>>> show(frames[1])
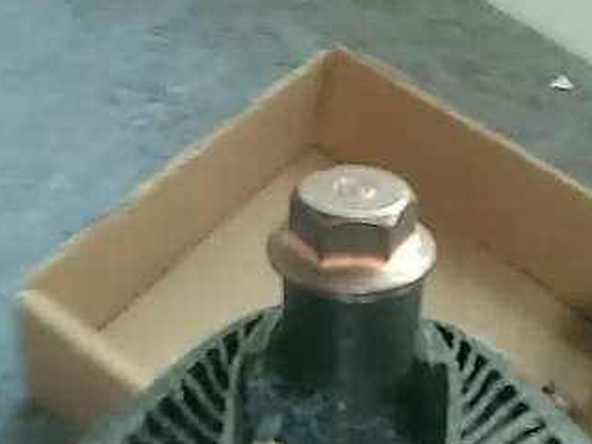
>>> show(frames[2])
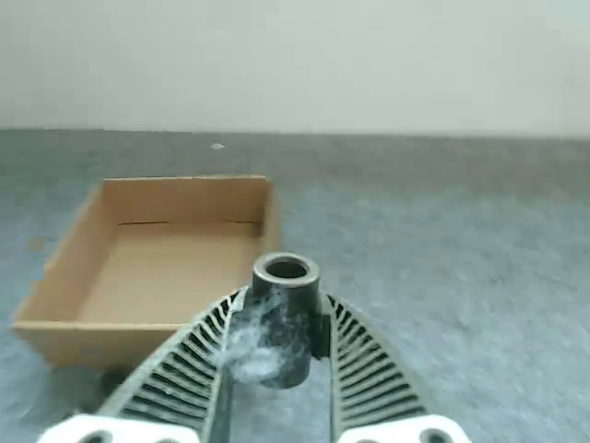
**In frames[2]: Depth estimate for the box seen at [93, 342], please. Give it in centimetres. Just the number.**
26.7

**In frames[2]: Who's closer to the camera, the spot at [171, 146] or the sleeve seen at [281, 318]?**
sleeve seen at [281, 318]

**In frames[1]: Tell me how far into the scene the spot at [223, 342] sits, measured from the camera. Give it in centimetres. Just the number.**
11.6

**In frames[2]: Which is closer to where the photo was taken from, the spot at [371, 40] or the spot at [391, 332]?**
spot at [391, 332]

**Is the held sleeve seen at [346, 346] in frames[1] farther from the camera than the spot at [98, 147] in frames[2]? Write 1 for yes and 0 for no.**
0

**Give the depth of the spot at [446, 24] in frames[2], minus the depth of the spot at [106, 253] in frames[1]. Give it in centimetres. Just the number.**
13.7

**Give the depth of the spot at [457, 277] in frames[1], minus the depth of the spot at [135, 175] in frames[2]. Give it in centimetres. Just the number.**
-14.0

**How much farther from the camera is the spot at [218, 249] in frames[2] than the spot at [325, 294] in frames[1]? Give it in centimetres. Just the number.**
26.4

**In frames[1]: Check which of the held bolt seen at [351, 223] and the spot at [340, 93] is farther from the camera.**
spot at [340, 93]

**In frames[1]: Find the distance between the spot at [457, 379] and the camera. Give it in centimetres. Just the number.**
10.7

